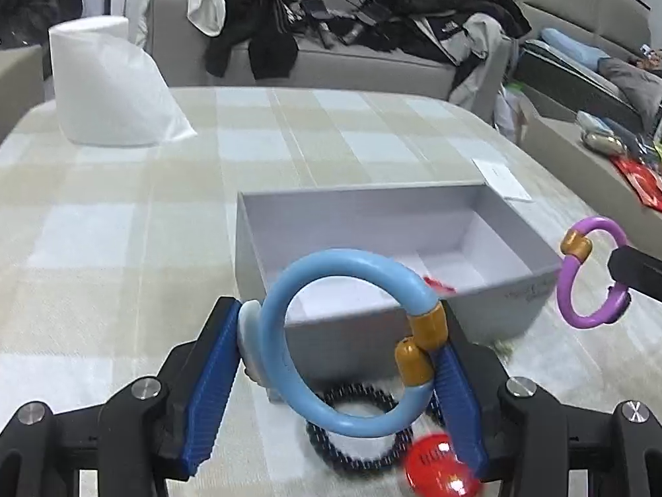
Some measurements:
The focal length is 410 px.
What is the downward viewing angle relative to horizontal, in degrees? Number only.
39
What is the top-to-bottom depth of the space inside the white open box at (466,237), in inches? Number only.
2.4
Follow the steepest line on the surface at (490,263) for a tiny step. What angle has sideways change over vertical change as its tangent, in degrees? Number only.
4
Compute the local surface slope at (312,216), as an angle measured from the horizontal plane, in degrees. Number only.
88
